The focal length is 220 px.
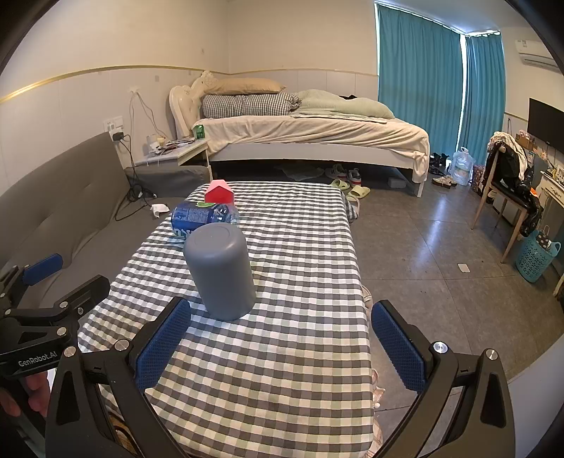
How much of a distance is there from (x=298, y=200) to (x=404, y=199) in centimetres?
150.2

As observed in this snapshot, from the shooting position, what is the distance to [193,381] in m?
0.177

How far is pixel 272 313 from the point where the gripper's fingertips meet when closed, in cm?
13.6

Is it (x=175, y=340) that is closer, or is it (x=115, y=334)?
(x=175, y=340)

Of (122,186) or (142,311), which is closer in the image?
(142,311)

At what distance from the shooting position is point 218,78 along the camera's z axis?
216.5 centimetres

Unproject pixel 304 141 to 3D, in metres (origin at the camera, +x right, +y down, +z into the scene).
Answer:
(0.168, -0.730, 1.528)

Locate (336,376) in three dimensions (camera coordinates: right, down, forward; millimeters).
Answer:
(55, 141, 183)

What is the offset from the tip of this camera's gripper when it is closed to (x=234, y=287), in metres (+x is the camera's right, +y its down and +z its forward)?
(-0.051, 0.016, 0.092)

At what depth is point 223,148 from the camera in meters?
1.619

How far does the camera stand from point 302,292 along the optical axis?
0.278 m

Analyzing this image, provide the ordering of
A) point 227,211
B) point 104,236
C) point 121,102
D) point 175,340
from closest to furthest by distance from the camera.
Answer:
point 175,340
point 227,211
point 104,236
point 121,102

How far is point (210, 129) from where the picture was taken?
155.3 centimetres

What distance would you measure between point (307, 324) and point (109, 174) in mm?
1211

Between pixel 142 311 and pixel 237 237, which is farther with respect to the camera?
pixel 142 311

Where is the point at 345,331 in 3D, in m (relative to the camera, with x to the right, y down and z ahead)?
(0.074, 0.109, 0.226)

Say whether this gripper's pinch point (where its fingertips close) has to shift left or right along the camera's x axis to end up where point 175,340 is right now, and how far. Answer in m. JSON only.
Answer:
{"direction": "left", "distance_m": 0.050}

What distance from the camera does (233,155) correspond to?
1.647m

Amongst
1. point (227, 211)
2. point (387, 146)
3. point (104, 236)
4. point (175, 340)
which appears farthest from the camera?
point (387, 146)

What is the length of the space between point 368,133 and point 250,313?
5.308 feet

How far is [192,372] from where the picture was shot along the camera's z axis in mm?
186

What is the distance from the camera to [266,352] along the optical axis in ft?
0.691

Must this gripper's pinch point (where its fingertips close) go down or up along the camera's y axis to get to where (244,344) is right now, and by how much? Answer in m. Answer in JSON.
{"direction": "down", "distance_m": 0.082}

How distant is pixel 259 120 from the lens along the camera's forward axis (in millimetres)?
1512

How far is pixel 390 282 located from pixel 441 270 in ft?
1.159

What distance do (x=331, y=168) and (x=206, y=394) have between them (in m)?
2.003

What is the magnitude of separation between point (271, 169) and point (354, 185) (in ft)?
2.792
